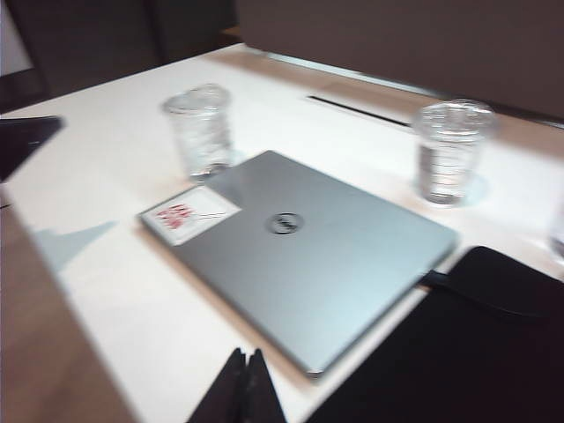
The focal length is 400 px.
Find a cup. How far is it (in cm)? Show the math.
Position in the image: (451, 128)
Opposite edges: (422, 196), (465, 99)
Apparent span = √((465 − 422)² + (196 − 99)²) = 106 px
Actual span ≈ 12.6 cm
Distance = focal length × actual span ÷ apparent span = 400 × 12.6 ÷ 106 = 47.5 cm
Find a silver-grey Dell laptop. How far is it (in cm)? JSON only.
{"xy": [310, 255], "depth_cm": 42.7}
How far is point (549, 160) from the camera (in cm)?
57.5
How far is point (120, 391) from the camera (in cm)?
33.8
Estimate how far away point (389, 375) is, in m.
0.323
